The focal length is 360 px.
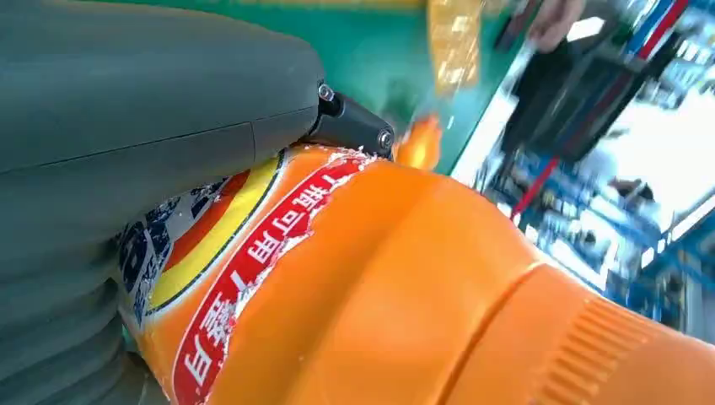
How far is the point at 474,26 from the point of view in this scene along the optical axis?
1.582 feet
